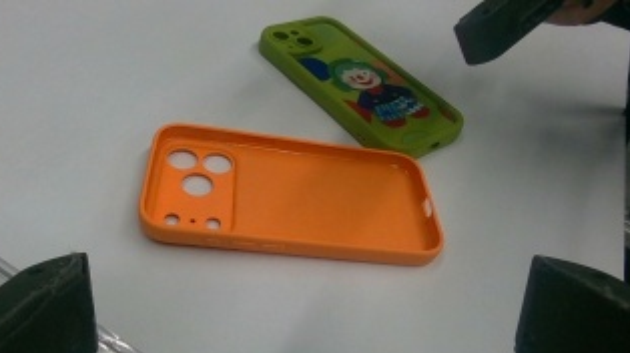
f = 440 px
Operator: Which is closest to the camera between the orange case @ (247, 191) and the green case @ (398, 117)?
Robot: The orange case.
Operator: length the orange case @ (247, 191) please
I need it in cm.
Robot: About 15.5 centimetres, I think.
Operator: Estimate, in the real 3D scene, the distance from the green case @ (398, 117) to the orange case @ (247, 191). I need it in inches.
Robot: About 4.6 inches apart.
